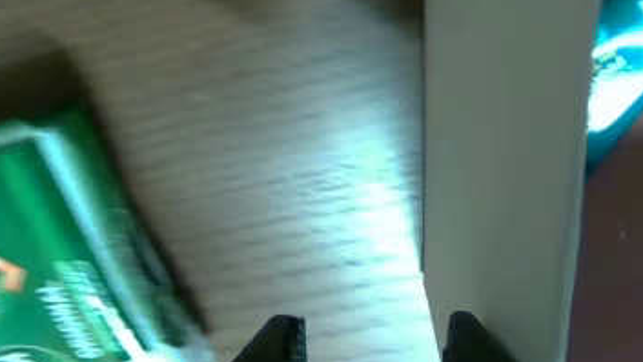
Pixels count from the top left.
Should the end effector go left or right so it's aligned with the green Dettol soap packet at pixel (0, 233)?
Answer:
Left
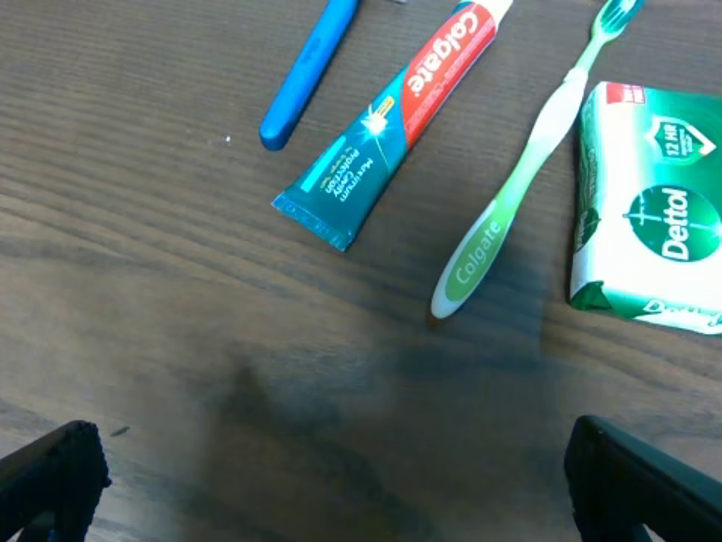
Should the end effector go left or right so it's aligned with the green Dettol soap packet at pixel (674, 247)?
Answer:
Right
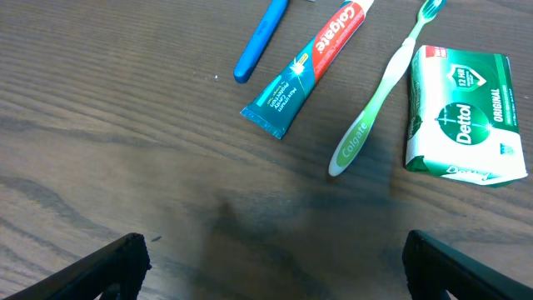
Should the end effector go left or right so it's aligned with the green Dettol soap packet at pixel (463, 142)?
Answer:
Right
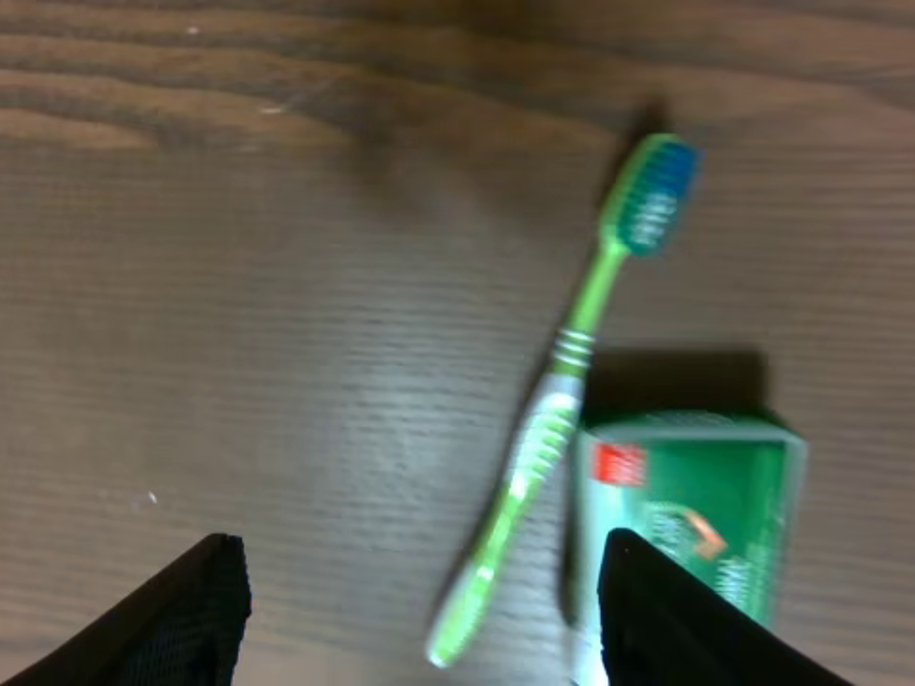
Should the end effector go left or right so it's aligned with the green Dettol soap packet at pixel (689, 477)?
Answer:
Right
